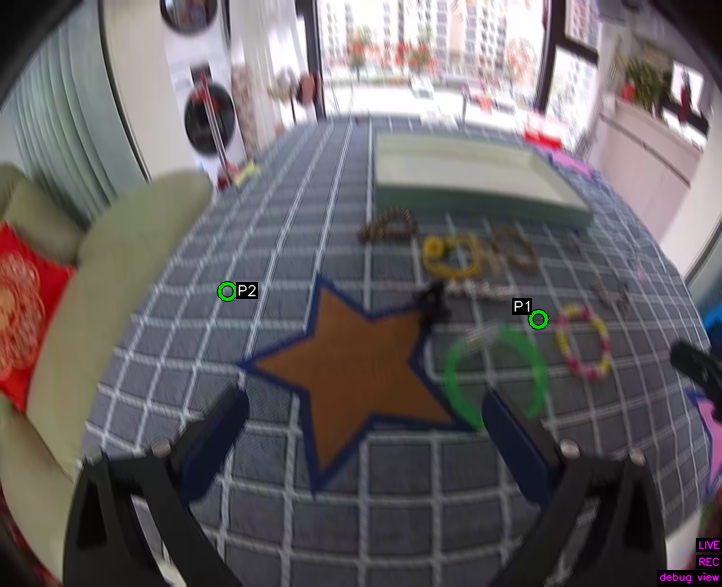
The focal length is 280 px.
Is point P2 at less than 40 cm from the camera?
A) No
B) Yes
B
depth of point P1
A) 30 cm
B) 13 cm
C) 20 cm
C
